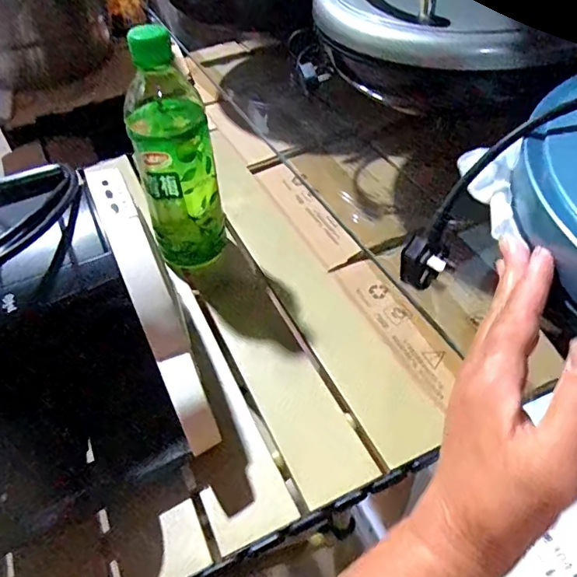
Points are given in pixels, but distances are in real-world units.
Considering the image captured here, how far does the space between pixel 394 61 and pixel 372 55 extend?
0.080 feet

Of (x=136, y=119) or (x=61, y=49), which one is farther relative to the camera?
(x=61, y=49)

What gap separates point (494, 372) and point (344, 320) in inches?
9.91

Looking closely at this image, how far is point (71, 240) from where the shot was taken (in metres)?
0.34

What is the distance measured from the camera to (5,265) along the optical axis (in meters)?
0.31

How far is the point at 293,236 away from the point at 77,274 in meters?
0.28

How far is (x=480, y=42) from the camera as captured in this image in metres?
0.50

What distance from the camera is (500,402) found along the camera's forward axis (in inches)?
9.12

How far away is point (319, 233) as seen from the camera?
1.993 feet

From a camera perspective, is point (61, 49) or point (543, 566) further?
point (61, 49)

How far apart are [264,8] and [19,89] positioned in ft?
1.34

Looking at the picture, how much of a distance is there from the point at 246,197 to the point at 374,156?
0.23 metres

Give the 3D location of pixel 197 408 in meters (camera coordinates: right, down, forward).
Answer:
(-0.057, 0.075, 0.324)

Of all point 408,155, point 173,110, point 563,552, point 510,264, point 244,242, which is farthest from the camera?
point 408,155

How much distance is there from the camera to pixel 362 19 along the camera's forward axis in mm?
522

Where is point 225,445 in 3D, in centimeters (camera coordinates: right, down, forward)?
(-4.4, 11.0, 36.5)

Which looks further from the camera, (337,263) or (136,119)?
(337,263)

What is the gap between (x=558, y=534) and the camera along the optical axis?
1.242ft

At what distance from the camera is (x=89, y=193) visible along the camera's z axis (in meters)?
0.36

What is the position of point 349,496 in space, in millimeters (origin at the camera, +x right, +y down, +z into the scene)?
(40, 136, 337)

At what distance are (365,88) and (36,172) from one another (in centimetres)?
37.2

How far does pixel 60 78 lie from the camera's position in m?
0.88

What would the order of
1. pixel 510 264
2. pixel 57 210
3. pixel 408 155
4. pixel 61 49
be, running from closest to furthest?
pixel 510 264 → pixel 57 210 → pixel 408 155 → pixel 61 49
